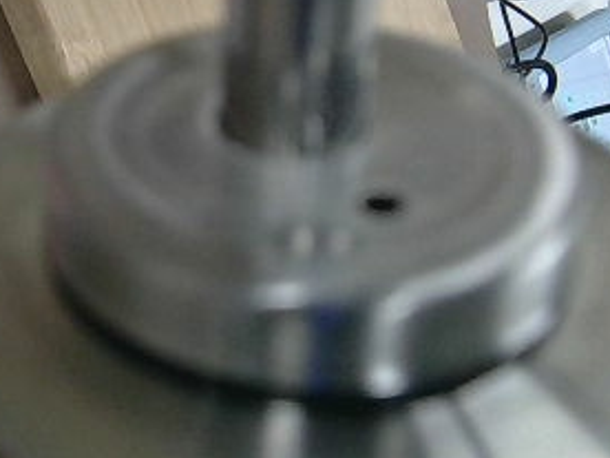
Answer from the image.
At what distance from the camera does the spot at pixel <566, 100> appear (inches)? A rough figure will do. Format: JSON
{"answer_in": 32}
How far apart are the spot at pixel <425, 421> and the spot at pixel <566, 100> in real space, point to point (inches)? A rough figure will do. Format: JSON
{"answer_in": 29}
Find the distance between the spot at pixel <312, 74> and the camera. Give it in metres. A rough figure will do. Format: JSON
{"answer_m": 0.11}
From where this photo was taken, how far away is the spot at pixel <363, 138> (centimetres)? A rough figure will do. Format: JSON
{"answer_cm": 13}
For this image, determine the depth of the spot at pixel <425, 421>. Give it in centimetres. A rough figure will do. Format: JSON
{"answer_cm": 11}
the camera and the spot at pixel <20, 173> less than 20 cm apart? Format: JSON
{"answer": true}
